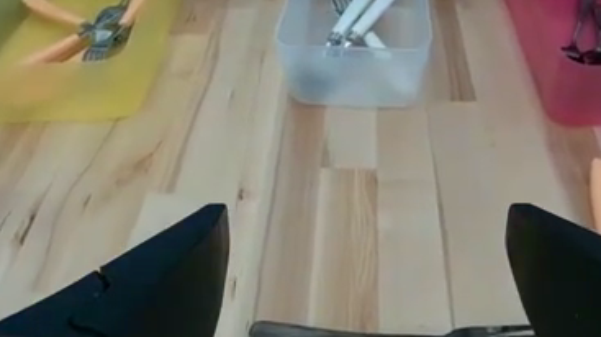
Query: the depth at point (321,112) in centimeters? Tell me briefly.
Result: Point (321,112) sits about 46.0 centimetres away.
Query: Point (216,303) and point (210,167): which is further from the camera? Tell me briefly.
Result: Looks like point (210,167).
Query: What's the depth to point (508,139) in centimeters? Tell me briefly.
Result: The depth is 42.1 centimetres.
